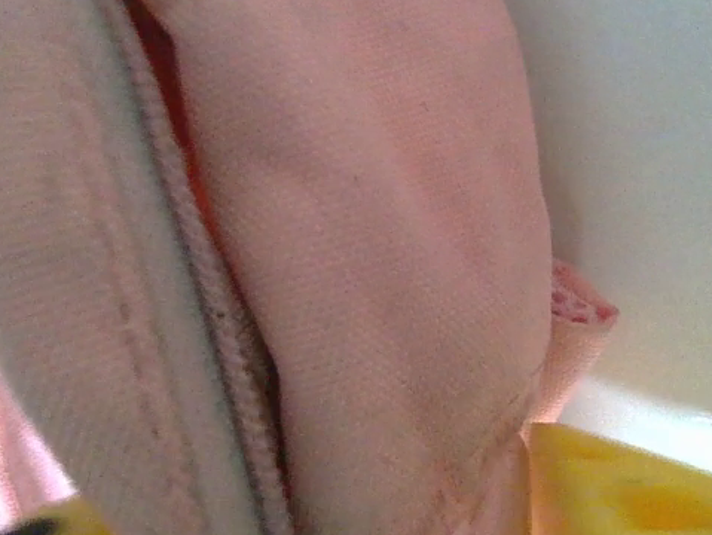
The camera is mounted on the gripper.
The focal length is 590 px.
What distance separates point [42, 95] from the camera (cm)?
Point [42, 95] has a depth from the camera of 6.1 cm.
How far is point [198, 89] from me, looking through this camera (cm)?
From the lens, point [198, 89] is about 6.6 cm away.
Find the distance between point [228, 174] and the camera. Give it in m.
The camera is separated from point [228, 174] by 0.067 m.
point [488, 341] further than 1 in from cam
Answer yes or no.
Yes.
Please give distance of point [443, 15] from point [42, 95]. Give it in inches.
Point [443, 15] and point [42, 95] are 2.0 in apart.
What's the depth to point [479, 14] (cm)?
From the viewpoint of this photo, point [479, 14] is 8.1 cm away.
